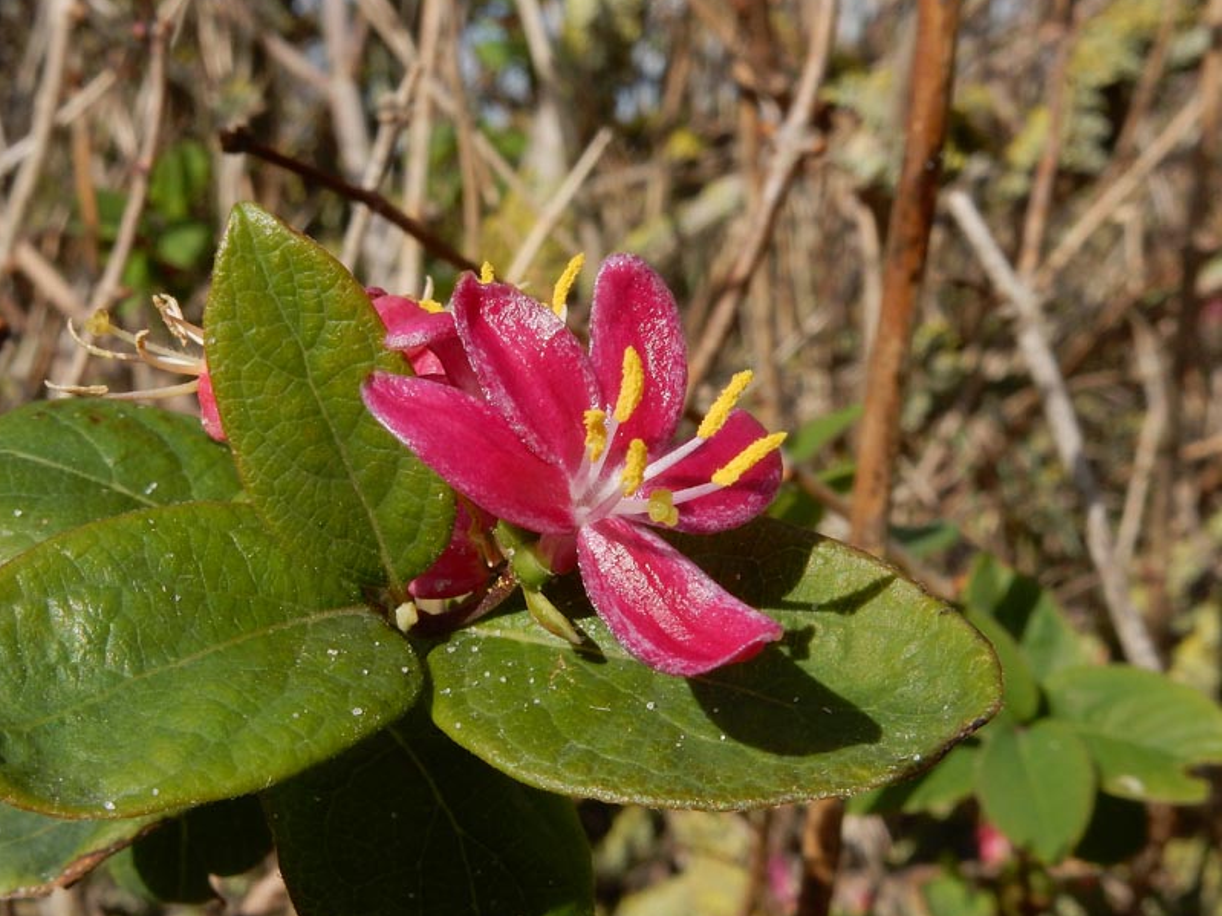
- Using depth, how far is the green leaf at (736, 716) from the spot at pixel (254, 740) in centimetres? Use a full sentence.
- The spot at pixel (254, 740) lies at a distance from the green leaf at (736, 716) of about 2.8 centimetres.
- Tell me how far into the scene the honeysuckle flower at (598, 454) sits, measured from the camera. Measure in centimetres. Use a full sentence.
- The honeysuckle flower at (598, 454) is at a depth of 12.2 centimetres.
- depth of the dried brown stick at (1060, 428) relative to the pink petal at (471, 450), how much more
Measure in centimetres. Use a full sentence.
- Along the optical axis, the dried brown stick at (1060, 428) lies beyond the pink petal at (471, 450) by 12.4 centimetres.
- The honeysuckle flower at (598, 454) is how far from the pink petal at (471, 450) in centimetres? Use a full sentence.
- Measured point to point, the pink petal at (471, 450) and the honeysuckle flower at (598, 454) are 1.0 centimetres apart.
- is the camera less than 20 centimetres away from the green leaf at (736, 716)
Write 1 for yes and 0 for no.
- 1
